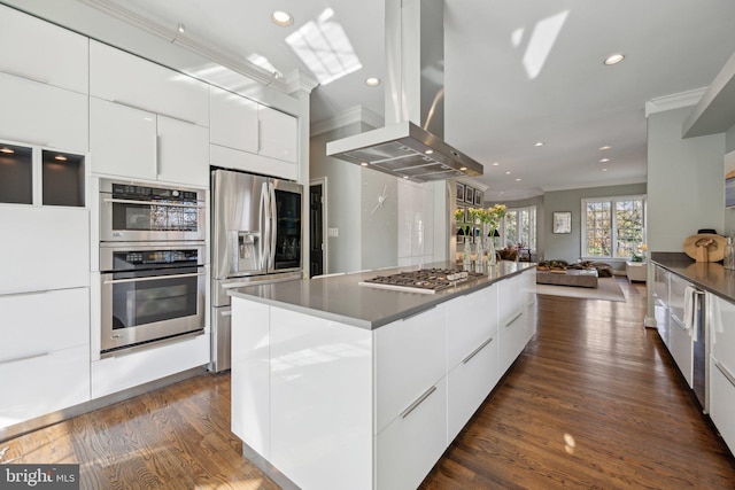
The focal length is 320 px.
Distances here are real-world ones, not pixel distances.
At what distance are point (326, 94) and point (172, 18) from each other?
158cm

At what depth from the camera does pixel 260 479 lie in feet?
4.92

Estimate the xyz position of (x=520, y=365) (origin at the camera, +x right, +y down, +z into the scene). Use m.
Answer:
(1.36, 1.07, 2.83)

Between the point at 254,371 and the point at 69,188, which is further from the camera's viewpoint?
the point at 69,188

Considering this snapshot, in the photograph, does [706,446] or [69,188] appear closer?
[706,446]

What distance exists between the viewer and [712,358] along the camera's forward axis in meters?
1.79

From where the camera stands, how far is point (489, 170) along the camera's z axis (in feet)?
24.6

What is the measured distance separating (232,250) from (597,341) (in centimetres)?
385

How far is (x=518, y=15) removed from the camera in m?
2.32

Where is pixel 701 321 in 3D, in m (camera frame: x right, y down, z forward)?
(2.02, 0.47, 1.93)

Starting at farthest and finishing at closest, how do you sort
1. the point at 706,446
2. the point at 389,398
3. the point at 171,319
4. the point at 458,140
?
1. the point at 458,140
2. the point at 171,319
3. the point at 706,446
4. the point at 389,398

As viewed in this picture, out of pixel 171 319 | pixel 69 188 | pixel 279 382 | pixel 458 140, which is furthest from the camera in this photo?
pixel 458 140

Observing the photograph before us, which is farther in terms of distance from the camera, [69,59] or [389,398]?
[69,59]

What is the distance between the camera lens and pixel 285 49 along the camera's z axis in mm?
2756

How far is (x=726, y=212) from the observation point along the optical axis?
337 cm

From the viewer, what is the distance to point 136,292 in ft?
7.45

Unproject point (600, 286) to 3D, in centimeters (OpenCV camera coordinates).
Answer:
(509, 90, 697)

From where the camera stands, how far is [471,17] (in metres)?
2.34

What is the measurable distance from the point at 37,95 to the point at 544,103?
4.58m

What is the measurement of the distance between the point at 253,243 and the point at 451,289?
1928 mm

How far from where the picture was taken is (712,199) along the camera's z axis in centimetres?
349

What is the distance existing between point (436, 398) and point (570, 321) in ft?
12.0

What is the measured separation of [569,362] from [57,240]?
157 inches
